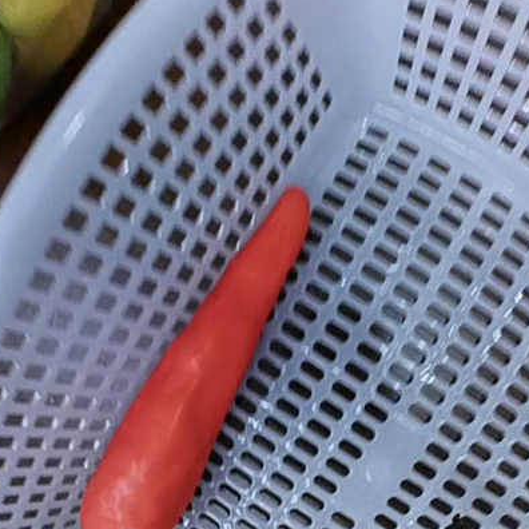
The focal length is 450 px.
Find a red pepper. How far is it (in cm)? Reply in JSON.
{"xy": [140, 489], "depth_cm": 15.2}
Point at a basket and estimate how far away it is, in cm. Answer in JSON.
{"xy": [482, 351], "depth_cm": 17.1}
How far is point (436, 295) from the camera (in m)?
0.18
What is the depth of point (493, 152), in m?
0.17
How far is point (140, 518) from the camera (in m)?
0.15
